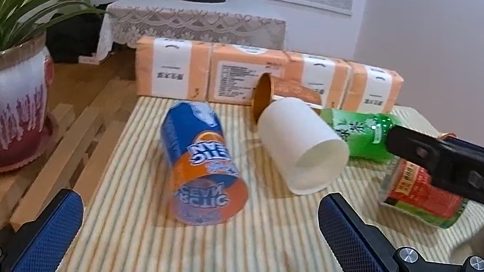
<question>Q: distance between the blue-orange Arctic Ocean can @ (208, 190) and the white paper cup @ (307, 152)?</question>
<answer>10 centimeters</answer>
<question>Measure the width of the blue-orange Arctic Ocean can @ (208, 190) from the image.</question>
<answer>5 centimeters</answer>
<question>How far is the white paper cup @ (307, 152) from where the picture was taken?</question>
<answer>26 centimeters</answer>
